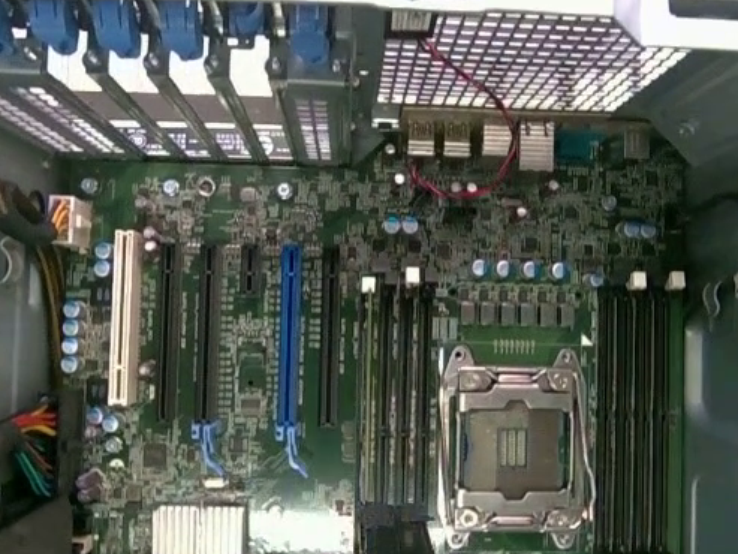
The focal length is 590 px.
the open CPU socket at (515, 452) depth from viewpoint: 29.9 cm
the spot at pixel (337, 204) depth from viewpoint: 30.9 cm
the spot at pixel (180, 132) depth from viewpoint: 26.1 cm
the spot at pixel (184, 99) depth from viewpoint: 22.3 cm
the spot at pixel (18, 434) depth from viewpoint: 24.5 cm
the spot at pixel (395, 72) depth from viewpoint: 24.1 cm
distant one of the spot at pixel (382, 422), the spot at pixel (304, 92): the spot at pixel (382, 422)
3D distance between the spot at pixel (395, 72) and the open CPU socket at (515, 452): 19.3 cm
